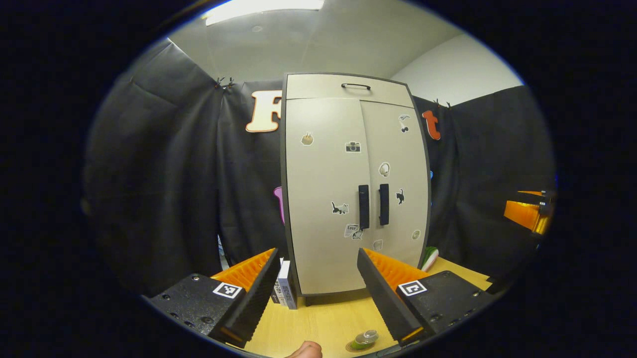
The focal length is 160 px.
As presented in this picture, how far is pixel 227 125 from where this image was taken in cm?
72.2

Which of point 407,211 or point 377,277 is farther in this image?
point 407,211

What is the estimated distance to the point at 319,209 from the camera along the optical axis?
437 mm

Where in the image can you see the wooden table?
[323,318]

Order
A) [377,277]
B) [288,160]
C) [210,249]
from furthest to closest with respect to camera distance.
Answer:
[210,249] > [288,160] > [377,277]

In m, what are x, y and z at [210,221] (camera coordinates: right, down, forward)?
(-0.506, 0.214, 0.607)

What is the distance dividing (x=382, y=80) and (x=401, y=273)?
0.703 m

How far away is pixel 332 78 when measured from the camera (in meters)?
0.471

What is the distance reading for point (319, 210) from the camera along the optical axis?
1.432 feet

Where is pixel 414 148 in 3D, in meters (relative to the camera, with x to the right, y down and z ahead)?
(0.337, -0.129, 0.467)

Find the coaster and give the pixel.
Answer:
(349,347)

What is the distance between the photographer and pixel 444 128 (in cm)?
87.9

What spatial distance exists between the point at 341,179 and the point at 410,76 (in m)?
2.209

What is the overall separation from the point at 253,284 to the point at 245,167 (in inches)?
30.12

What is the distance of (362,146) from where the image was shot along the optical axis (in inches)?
17.78

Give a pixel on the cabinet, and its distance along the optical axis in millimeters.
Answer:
(348, 124), 454 millimeters

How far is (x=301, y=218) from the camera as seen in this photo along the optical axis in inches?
17.08

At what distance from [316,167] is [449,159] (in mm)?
1087

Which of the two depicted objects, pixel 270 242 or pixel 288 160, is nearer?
pixel 288 160

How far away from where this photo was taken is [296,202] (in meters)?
0.434
